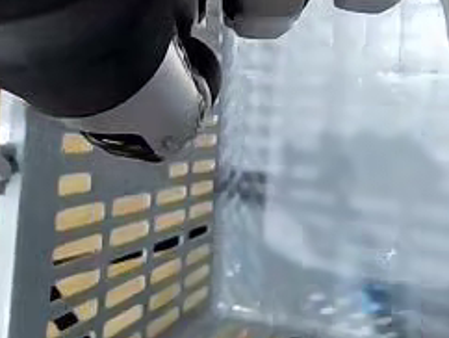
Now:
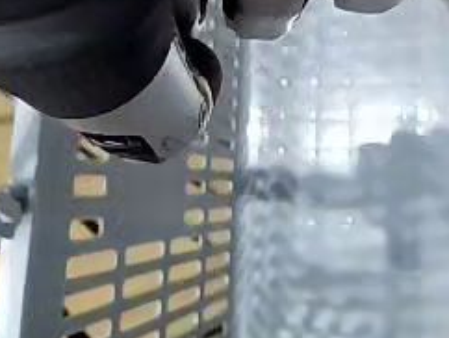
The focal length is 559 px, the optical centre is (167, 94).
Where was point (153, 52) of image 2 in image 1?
on the gripper
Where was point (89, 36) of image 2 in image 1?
on the gripper
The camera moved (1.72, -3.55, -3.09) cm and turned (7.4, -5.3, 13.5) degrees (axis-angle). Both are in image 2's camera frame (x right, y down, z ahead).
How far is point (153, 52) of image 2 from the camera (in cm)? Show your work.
Match in image 1: it moves with the camera, so can't triangulate
Depth ~ 8.1 cm
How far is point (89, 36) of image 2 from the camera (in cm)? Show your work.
Match in image 1: it moves with the camera, so can't triangulate
Depth ~ 6.9 cm
